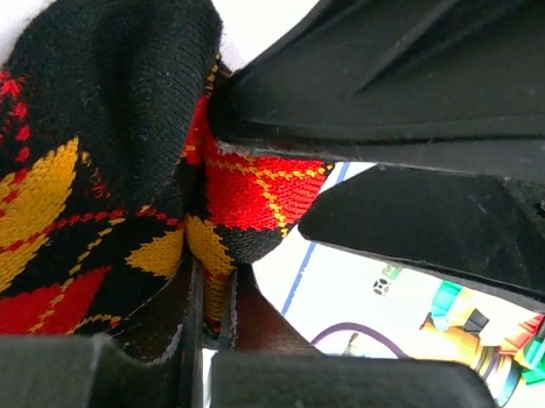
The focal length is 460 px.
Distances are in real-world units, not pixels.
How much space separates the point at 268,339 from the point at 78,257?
0.163 ft

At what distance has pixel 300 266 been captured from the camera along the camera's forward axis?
304mm

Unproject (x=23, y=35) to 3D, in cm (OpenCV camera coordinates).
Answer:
(-4.3, -3.0, 7.7)

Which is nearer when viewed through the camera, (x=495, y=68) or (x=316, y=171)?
(x=495, y=68)

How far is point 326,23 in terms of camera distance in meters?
0.099

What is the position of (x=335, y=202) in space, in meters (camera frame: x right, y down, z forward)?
(0.020, -0.001, 0.151)

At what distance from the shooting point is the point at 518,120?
0.222ft

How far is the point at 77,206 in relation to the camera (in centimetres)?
9.2

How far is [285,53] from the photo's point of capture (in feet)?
0.328

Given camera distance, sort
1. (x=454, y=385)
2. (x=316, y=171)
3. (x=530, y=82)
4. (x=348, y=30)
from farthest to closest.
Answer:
(x=316, y=171) > (x=348, y=30) > (x=530, y=82) > (x=454, y=385)

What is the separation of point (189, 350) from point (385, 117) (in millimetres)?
52

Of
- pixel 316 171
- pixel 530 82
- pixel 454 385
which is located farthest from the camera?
pixel 316 171

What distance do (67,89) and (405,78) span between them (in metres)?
0.061

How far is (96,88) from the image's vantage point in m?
0.085

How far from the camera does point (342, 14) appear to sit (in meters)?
0.098

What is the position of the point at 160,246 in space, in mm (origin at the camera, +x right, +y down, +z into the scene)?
(-31, 12, 123)

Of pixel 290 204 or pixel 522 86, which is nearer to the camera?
pixel 522 86

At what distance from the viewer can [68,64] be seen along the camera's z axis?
7.9 centimetres

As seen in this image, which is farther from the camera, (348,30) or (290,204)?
(290,204)

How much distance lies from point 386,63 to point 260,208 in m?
0.050

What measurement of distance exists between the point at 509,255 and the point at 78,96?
0.365 feet

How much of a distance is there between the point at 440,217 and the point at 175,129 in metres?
0.082

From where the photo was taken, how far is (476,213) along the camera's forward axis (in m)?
0.132
